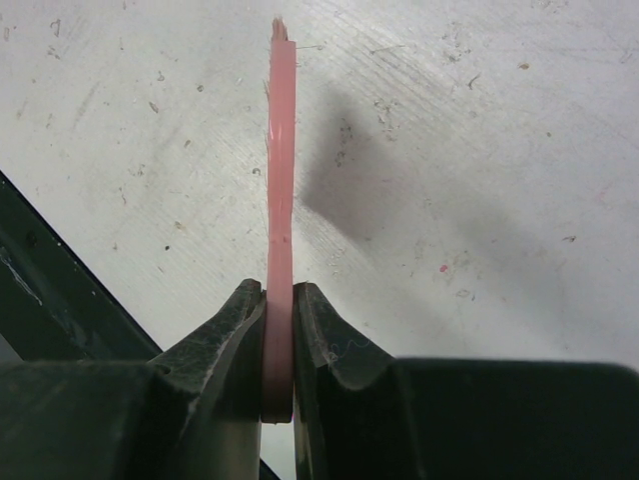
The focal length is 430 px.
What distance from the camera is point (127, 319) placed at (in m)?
0.375

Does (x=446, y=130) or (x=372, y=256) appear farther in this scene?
(x=372, y=256)

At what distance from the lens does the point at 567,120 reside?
263 millimetres

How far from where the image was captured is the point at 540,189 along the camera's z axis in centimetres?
27.2

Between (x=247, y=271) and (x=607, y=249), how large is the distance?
0.237 m

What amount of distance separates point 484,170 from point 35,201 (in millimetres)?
387

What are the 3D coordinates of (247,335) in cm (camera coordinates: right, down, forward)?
(-1.6, 2.1, 9.5)

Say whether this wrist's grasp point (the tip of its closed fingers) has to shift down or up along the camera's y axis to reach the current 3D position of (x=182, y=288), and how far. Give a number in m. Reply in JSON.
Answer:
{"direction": "down", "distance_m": 0.022}

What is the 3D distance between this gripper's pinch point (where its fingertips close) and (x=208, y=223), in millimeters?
206

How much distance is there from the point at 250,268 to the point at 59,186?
0.659 feet

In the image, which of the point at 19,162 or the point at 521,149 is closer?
the point at 521,149

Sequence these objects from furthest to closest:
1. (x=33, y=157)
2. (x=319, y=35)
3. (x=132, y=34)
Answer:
(x=33, y=157) > (x=132, y=34) > (x=319, y=35)

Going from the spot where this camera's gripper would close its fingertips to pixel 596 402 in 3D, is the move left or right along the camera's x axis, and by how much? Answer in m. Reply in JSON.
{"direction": "right", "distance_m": 0.035}

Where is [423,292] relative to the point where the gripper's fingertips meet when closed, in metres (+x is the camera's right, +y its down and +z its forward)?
(0.085, 0.018, 0.151)

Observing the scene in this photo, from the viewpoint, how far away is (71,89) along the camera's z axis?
0.358 meters

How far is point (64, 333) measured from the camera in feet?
1.301

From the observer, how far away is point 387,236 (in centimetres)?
30.1

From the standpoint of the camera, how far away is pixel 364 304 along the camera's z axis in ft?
1.026

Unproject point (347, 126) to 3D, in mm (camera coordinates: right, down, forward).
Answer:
(19, -77, 298)

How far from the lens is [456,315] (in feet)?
0.972

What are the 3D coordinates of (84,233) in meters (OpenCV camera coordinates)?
(-0.213, -0.006, 0.376)

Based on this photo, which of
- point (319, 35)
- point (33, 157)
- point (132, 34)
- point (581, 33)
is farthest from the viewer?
point (33, 157)

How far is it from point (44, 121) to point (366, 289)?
32.1cm

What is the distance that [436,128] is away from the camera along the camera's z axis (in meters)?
0.283

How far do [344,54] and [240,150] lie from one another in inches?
3.95

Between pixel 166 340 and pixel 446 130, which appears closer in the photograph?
pixel 446 130

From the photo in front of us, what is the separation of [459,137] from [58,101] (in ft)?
1.098
